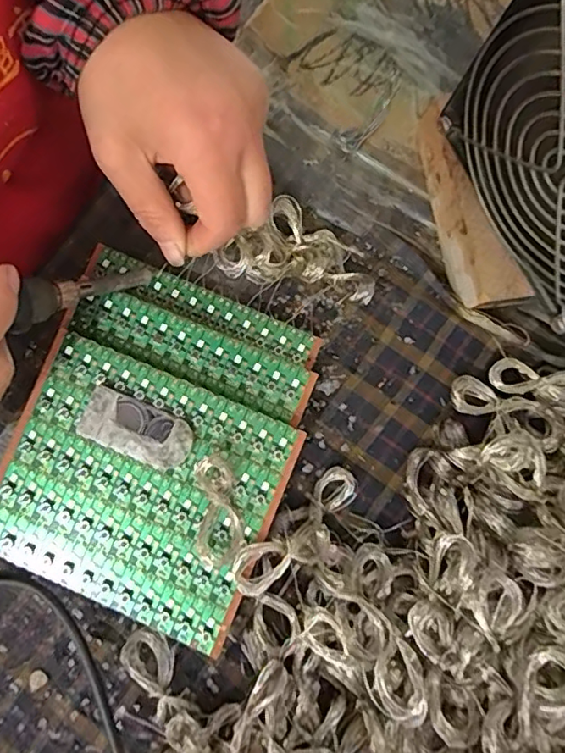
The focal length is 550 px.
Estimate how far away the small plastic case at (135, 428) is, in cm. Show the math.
Edge pixels: (84, 408), (189, 453)
True span ≈ 5.3 cm
Apparent span = √((189 − 84)² + (453 − 408)²) = 114 px
Distance from the camera = focal length × true span ÷ apparent span = 550 × 5.3 ÷ 114 = 25.6 cm
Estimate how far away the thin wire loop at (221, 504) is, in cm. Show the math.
Edge pixels: (218, 454), (219, 569)
True span ≈ 5.2 cm
Apparent span = √((219 − 218)² + (569 − 454)²) = 115 px
Distance from the camera = focal length × true span ÷ apparent span = 550 × 5.2 ÷ 115 = 24.9 cm
